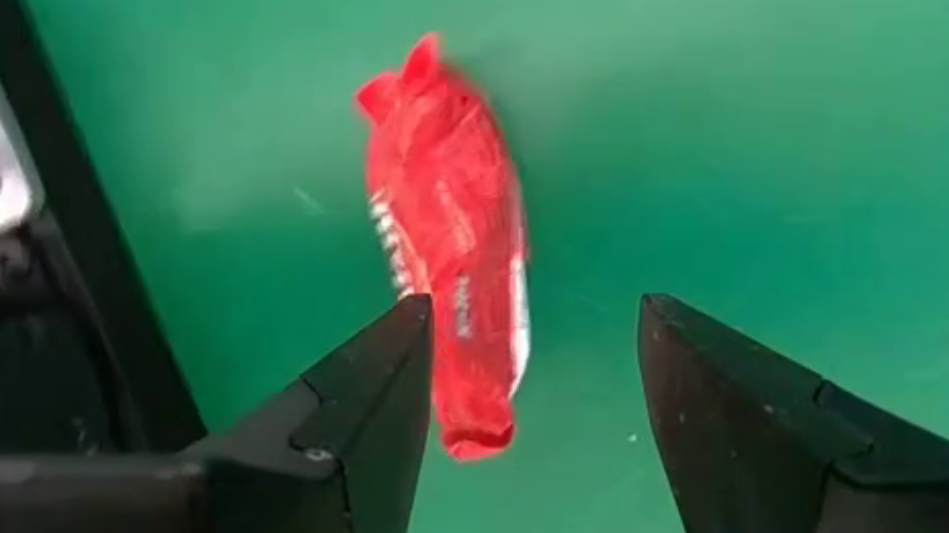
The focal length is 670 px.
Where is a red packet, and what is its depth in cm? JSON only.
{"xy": [439, 171], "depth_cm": 12.8}
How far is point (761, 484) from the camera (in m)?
0.07
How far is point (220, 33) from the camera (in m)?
0.15
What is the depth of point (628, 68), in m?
0.14
